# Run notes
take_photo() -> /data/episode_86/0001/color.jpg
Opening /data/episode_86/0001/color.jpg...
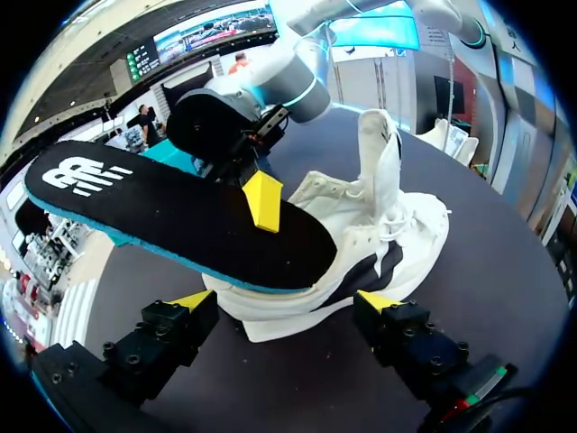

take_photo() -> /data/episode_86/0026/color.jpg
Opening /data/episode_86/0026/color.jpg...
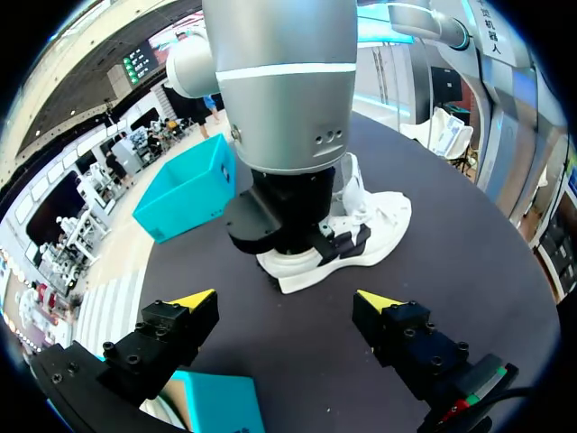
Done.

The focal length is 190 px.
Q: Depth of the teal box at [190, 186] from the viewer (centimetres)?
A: 42.7 cm.
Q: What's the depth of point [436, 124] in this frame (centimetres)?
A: 105.0 cm.
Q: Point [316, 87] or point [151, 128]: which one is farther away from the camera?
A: Point [151, 128].
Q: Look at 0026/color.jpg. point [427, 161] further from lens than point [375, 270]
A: Yes.
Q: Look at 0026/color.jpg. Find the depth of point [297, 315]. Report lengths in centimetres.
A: 27.5 cm.
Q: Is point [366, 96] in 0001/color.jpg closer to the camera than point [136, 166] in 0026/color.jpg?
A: Yes.
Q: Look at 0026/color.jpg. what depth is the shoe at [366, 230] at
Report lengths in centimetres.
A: 27.3 cm.
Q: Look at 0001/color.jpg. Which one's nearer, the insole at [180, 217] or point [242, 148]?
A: The insole at [180, 217].
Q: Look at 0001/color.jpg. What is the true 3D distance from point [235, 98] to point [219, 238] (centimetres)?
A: 22.0 cm.
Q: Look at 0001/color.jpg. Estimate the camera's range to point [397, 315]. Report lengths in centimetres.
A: 6.4 cm.
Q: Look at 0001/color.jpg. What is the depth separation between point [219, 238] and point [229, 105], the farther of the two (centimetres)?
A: 5.6 cm.
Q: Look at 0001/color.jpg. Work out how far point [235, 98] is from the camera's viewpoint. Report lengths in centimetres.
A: 21.9 cm.
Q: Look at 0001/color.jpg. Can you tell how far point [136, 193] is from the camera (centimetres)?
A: 7.4 cm.
